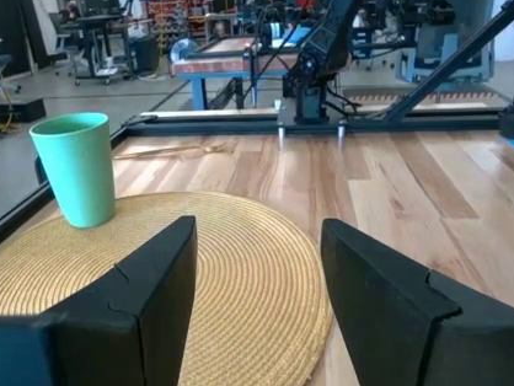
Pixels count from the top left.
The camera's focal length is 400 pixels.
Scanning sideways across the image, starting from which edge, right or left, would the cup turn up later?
Right.
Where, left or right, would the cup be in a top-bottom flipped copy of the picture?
Left.
